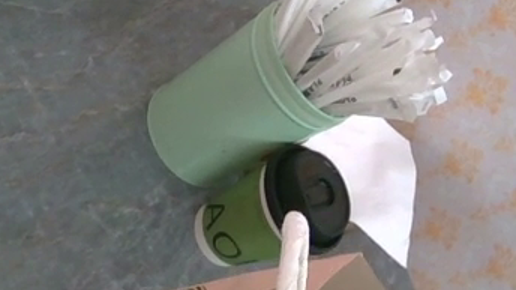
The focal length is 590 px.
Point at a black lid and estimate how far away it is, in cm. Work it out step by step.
Pixel: (305, 182)
Edges: (267, 165), (346, 225)
Apparent size = sqrt((346 - 267)^2 + (225 - 165)^2) = 99 px
True size: about 8.1 cm
Distance from the camera = focal length * true size / apparent size = 590 * 8.1 / 99 = 48.3 cm
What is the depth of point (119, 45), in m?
0.529
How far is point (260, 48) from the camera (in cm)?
43.2
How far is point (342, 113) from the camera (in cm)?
44.0
